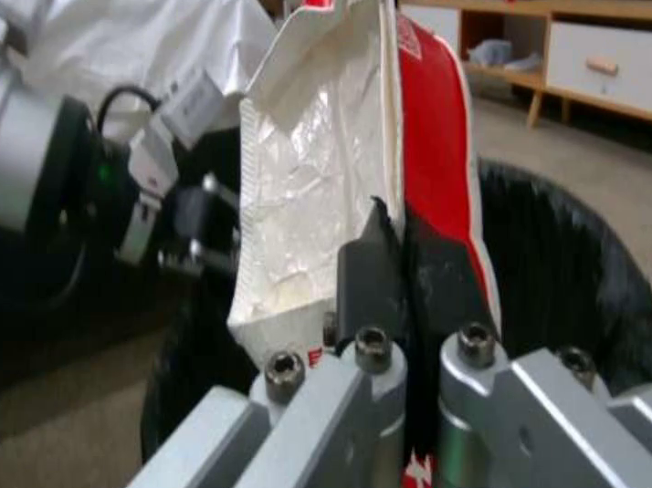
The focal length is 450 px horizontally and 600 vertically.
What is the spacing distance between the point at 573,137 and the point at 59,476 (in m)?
1.811

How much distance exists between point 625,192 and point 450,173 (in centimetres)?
146.0

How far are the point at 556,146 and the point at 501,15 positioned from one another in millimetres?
605

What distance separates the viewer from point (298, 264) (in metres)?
0.170

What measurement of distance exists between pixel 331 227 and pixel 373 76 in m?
0.044

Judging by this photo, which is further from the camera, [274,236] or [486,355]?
[274,236]

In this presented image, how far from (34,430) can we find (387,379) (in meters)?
0.897

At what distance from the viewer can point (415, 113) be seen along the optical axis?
0.158 meters

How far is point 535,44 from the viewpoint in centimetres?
187.5

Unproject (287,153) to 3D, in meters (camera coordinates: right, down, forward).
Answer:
(-0.015, -0.028, 0.182)

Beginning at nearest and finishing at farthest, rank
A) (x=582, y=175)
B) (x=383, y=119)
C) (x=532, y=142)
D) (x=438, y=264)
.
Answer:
(x=438, y=264), (x=383, y=119), (x=582, y=175), (x=532, y=142)

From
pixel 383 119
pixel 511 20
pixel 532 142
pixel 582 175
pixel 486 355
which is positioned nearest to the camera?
pixel 486 355

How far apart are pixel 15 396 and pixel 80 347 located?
0.120 m

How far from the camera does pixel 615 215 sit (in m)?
1.204

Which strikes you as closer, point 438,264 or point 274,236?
point 438,264

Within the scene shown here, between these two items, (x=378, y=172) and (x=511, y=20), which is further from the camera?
(x=511, y=20)

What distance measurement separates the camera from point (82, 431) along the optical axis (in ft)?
2.556

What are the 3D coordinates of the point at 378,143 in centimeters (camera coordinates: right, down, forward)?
(1.8, -2.6, 15.1)

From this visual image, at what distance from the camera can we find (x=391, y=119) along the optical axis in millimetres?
141

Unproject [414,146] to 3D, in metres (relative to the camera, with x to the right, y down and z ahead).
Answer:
(0.031, -0.026, 0.155)

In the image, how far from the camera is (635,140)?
1646 mm

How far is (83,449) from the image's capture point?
748 mm

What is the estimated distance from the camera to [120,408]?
2.655 ft
